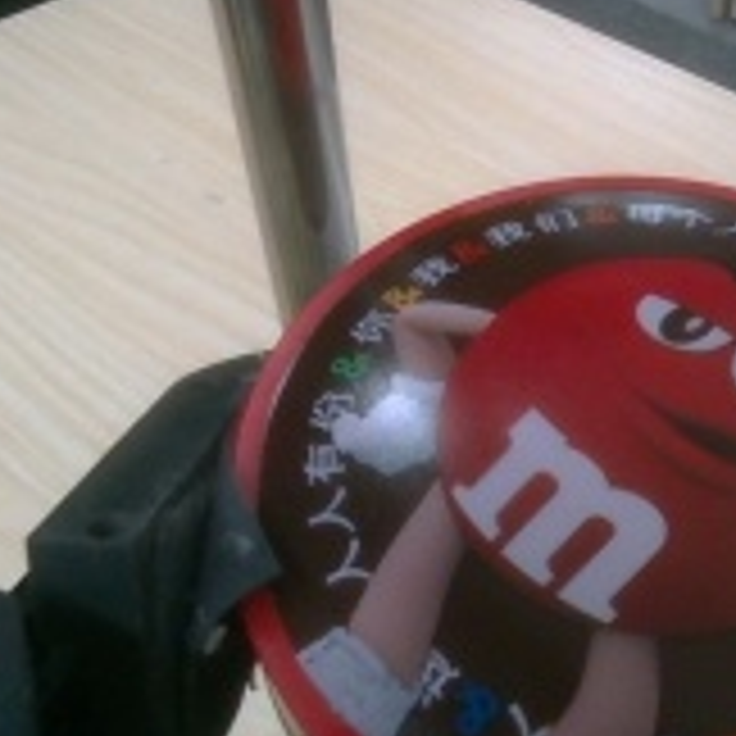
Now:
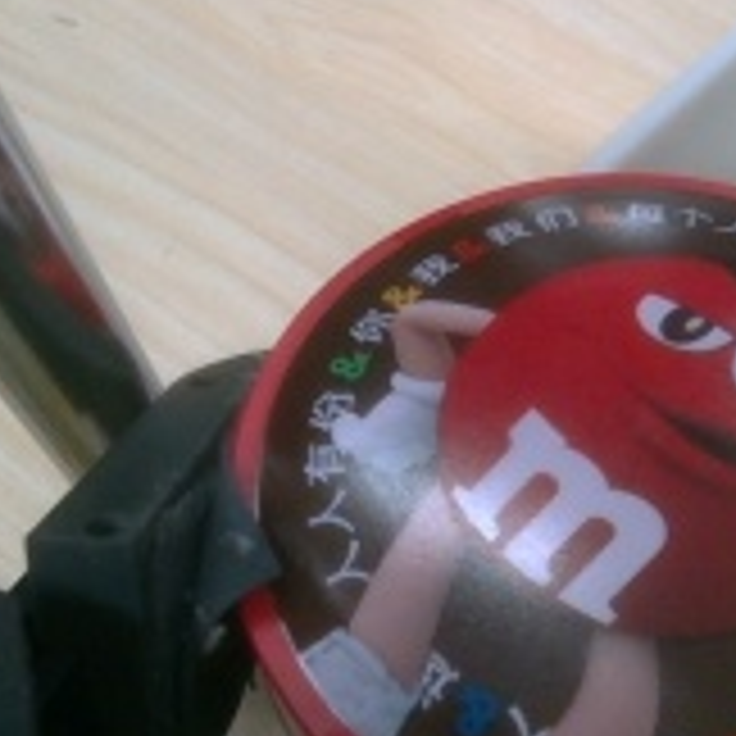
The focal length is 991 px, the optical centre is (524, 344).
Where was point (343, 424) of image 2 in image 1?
moved
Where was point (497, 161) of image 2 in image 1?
hidden
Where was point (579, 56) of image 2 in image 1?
hidden
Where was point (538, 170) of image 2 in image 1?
hidden
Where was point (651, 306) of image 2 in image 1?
moved
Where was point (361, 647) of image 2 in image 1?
moved
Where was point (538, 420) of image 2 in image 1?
moved
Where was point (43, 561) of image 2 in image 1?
on the gripper
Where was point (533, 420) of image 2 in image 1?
moved
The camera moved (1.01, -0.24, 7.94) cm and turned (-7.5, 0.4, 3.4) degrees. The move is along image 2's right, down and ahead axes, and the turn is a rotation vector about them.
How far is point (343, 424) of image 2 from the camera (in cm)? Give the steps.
In image 1: it moved, so can't triangulate
Estimated depth ≈ 7.9 cm
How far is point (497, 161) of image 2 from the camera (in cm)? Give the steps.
In image 1: hidden, so can't triangulate
Estimated depth ≈ 26.2 cm
